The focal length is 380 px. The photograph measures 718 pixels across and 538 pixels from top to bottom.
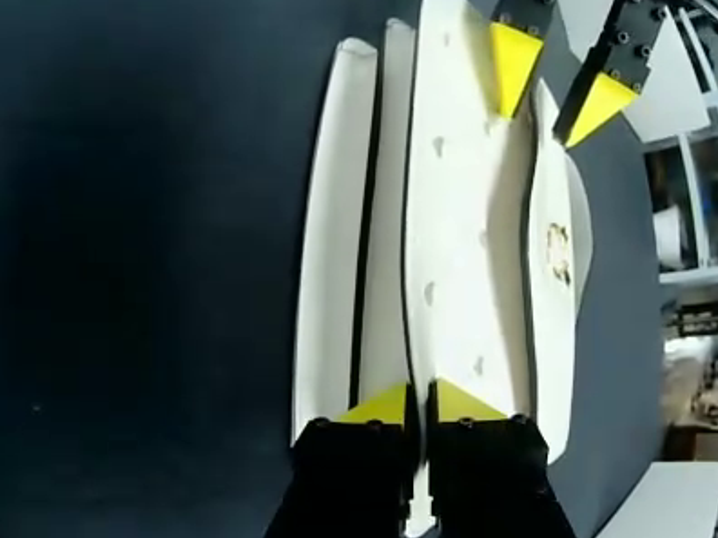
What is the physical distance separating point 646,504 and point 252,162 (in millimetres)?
587

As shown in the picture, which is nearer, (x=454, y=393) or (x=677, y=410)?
(x=454, y=393)

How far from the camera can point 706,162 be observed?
1.77 m

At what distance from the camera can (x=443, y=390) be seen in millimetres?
105

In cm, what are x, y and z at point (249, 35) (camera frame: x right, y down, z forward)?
(-5.1, -9.8, 13.8)

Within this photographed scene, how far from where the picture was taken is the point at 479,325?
0.415 ft

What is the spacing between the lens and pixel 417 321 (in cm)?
11.5

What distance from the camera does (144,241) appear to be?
11.4 centimetres

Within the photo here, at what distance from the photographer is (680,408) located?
2.71 m

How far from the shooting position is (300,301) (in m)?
0.14

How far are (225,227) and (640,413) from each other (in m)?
0.56

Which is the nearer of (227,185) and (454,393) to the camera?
(454,393)

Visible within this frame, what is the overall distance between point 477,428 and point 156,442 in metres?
0.10

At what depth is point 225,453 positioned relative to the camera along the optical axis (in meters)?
0.12

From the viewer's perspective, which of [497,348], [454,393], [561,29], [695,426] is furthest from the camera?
[695,426]

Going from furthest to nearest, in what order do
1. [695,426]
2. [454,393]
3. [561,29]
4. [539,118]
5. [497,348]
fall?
1. [695,426]
2. [561,29]
3. [539,118]
4. [497,348]
5. [454,393]

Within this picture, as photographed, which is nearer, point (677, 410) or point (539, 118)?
point (539, 118)

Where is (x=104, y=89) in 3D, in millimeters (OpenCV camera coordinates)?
(-95, -60, 104)

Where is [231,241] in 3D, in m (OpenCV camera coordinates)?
(-0.046, -0.009, 0.133)

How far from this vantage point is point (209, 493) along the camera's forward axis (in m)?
0.12

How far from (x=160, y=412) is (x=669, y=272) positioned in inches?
102.55

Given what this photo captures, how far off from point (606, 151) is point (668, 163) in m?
2.75

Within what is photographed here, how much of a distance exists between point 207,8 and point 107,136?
0.07 m
